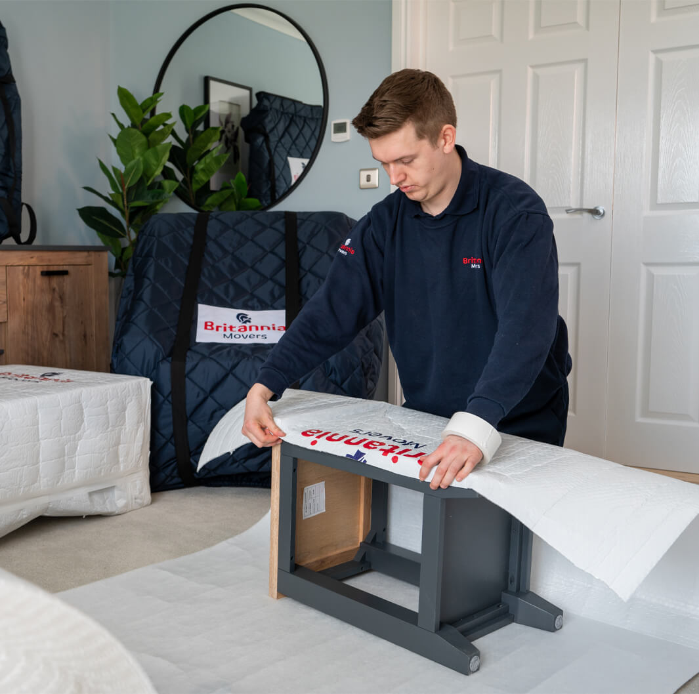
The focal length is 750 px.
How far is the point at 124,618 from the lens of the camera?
1.46 m

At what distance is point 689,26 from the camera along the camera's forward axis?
2.56 meters

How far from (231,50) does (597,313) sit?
2007mm

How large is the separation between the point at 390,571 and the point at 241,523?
0.60 meters

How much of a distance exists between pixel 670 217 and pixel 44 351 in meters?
2.26

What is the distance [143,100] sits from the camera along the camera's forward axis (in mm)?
3684

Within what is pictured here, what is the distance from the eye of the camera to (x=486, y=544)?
143cm

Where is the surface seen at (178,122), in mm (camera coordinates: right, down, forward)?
(-802, -1049, 3527)

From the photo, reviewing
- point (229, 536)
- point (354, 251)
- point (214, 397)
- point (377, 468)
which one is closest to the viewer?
point (377, 468)

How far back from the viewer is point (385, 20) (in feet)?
9.98

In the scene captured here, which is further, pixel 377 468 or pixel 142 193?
pixel 142 193

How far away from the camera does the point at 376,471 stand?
1.32 m

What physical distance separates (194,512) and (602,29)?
7.16 ft

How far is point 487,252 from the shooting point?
4.65 ft

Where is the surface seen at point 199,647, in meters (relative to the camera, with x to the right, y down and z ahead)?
(-0.27, 0.54, 1.35)

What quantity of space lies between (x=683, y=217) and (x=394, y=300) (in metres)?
1.53

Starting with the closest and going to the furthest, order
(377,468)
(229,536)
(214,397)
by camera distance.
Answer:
(377,468) → (229,536) → (214,397)

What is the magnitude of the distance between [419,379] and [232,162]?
217 centimetres

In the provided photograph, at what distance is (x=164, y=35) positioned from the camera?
11.8 ft

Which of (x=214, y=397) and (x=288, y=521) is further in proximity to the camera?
(x=214, y=397)

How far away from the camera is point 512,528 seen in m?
1.49

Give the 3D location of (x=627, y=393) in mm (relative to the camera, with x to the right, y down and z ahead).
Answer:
(1012, 171, 2742)
